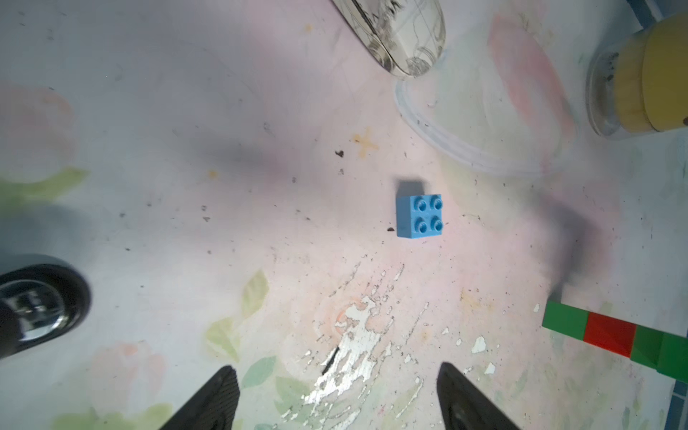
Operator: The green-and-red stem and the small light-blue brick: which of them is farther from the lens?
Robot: the green-and-red stem
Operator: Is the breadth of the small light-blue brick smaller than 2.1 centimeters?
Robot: no
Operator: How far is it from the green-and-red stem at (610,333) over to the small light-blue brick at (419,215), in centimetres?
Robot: 24.1 centimeters
